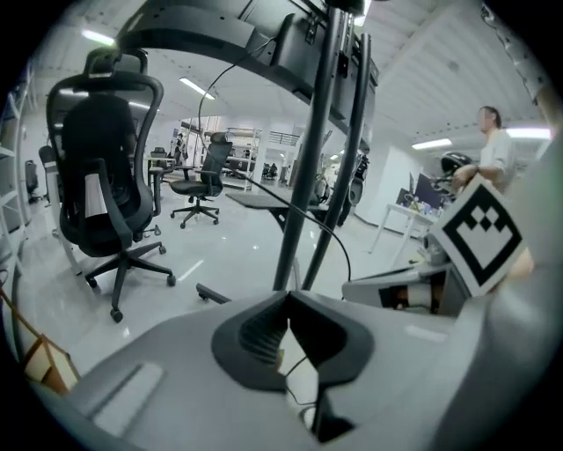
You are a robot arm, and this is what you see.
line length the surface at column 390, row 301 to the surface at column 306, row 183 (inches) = 11.3
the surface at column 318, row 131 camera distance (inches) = 10.7
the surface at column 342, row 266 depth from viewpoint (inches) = 50.3
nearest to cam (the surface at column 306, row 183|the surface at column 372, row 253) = surface at column 306, row 183
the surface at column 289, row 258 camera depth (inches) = 15.6
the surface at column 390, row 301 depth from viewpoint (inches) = 3.8
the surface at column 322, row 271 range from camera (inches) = 44.9
